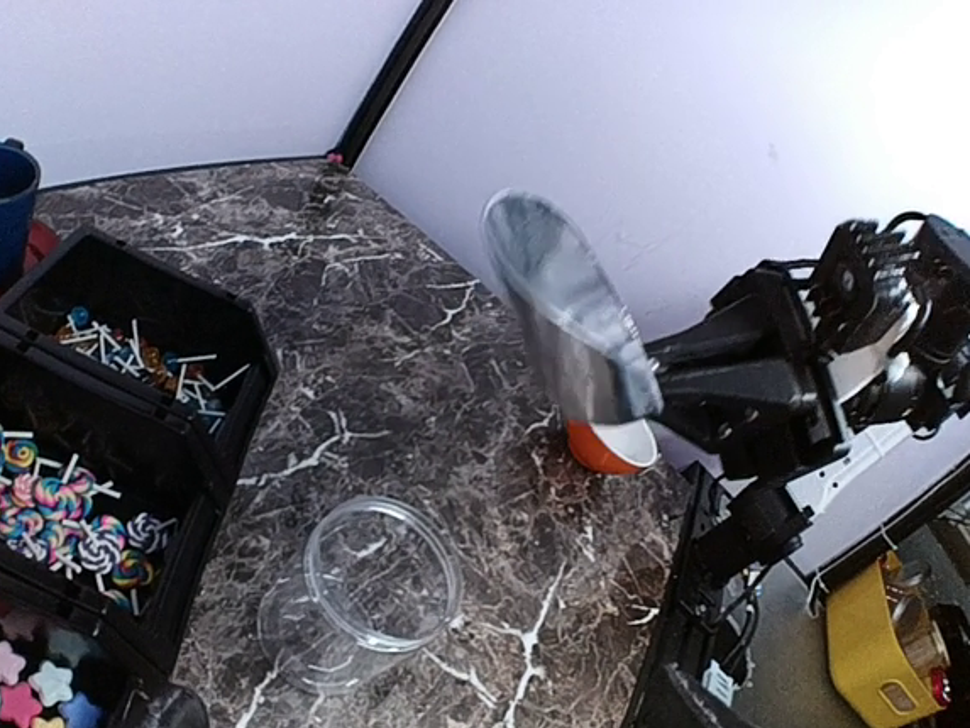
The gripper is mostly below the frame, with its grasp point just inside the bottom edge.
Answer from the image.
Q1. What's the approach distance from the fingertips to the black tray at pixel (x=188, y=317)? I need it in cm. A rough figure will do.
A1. 32 centimeters

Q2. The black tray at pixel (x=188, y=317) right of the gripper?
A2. no

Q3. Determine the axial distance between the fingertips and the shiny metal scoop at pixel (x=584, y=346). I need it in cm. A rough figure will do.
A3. 8 centimeters

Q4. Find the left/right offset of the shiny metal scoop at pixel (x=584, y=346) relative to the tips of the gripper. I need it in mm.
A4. 43 millimeters to the right

